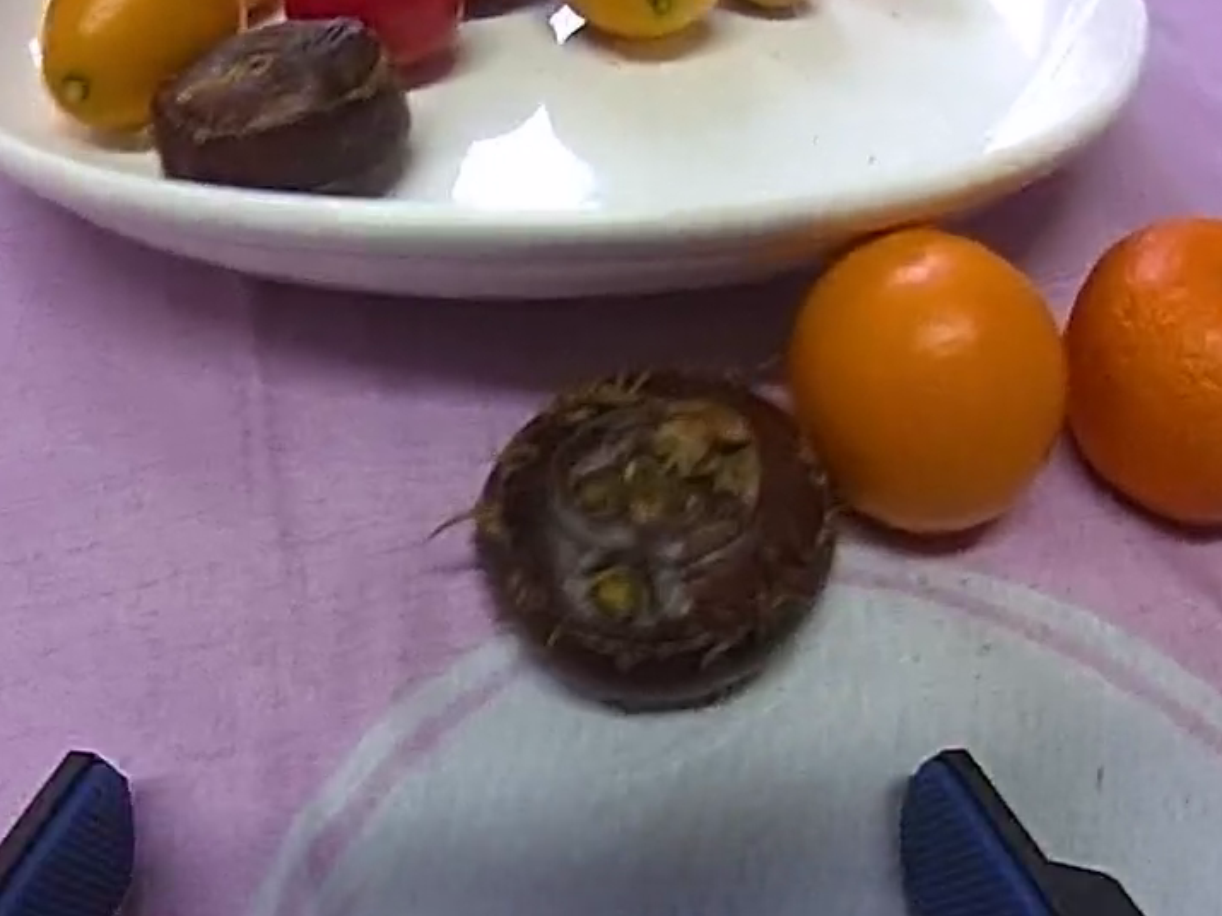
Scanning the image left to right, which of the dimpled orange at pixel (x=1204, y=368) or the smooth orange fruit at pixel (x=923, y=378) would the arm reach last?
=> the dimpled orange
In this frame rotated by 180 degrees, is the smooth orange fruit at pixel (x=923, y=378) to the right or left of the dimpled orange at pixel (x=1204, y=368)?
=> right
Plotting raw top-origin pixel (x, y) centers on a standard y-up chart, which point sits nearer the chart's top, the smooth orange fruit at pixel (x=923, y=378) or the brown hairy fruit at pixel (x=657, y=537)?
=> the brown hairy fruit
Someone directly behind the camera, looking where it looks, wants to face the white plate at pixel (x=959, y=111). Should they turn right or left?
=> right
